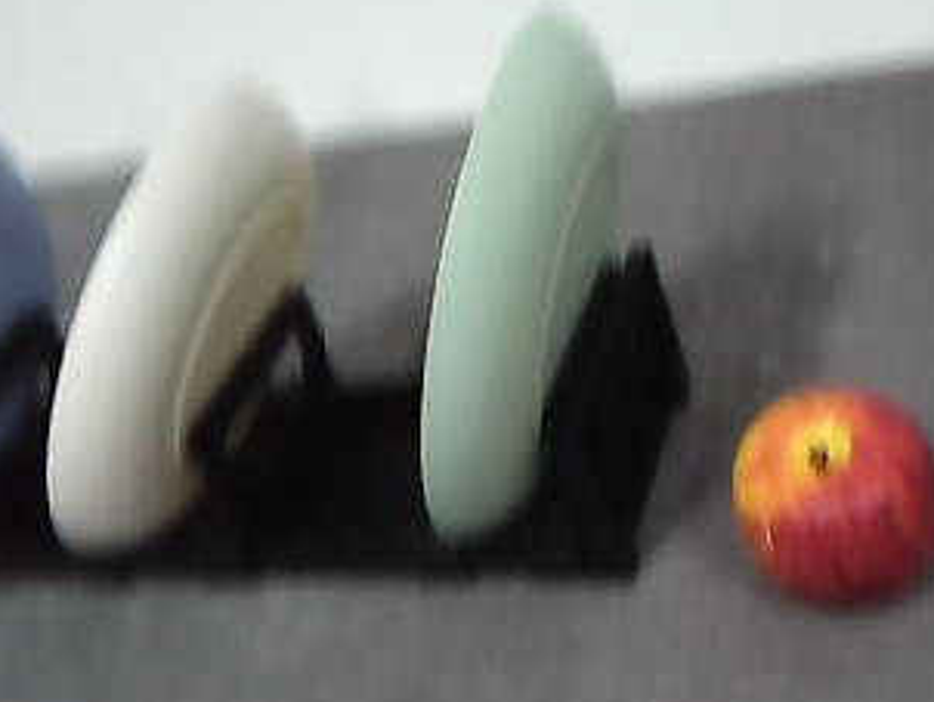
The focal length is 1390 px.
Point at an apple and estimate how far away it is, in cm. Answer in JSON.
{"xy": [833, 490], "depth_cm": 45.1}
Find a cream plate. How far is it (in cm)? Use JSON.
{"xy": [177, 313], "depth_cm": 48.2}
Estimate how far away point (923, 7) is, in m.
0.76
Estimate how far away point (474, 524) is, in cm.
48.8
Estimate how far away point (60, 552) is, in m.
0.60
